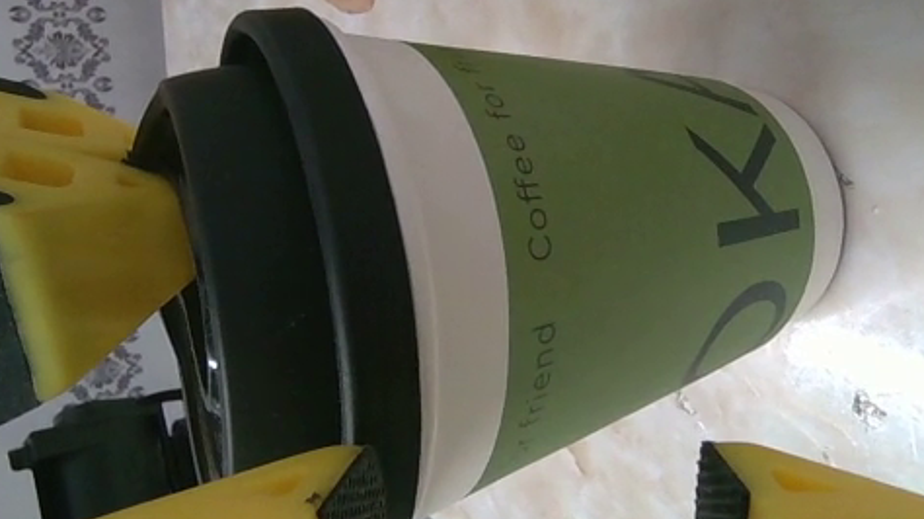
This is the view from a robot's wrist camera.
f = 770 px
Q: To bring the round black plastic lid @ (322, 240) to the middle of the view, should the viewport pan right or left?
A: left
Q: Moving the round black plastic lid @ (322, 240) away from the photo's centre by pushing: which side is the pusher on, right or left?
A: right
